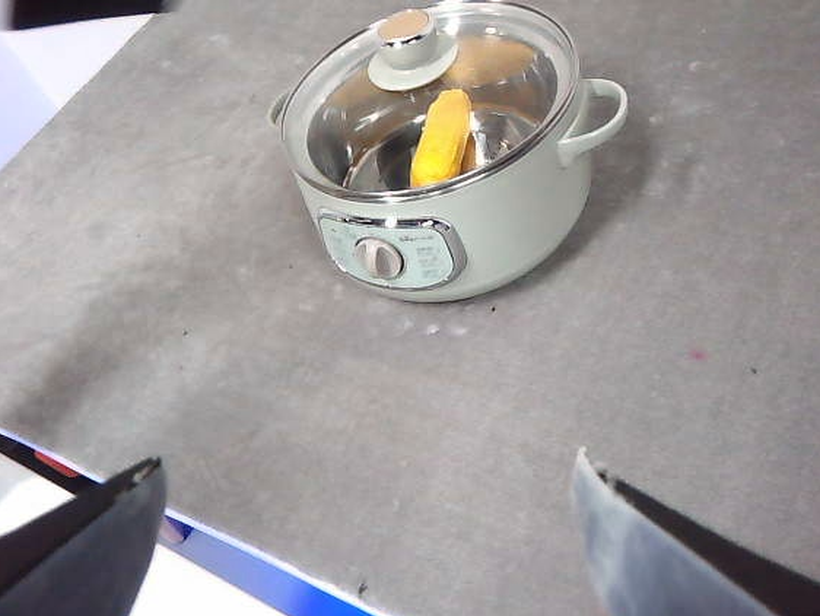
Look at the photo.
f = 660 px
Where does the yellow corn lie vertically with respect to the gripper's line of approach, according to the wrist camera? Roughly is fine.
Up: 41 millimetres.
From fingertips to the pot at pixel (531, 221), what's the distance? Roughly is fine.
Approximately 399 millimetres.
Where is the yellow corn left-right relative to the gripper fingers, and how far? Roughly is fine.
Right: 50 millimetres.
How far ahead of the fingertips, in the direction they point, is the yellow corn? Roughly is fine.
Approximately 417 millimetres.
